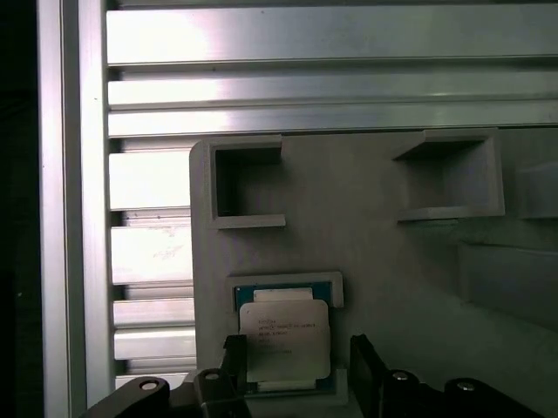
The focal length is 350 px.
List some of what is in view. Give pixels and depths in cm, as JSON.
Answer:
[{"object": "small square cpu", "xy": [284, 335], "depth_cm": 16.4}, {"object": "large grey plastic fixture", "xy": [391, 252], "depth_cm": 18.3}]

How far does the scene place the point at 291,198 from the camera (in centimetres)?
18.3

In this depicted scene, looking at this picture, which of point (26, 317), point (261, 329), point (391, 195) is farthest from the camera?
point (26, 317)

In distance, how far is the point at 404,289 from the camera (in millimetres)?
183

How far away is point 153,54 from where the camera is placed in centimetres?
19.0

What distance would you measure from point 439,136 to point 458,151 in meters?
0.024

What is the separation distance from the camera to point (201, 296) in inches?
7.06

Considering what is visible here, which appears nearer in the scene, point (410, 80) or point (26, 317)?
point (410, 80)

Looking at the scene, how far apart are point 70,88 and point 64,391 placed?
163 millimetres

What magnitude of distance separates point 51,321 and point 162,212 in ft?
0.272

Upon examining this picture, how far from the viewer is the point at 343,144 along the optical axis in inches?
7.30

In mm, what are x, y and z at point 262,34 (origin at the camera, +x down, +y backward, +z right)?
(-99, -192, -8)

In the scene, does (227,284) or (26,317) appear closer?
(227,284)

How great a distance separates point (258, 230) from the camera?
0.598 feet

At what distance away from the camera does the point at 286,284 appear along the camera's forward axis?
0.169m

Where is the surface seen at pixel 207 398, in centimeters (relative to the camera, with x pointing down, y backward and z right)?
(5.2, -9.7, -2.0)

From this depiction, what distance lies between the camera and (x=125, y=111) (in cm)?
18.9

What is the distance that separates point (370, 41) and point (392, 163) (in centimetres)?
7.1
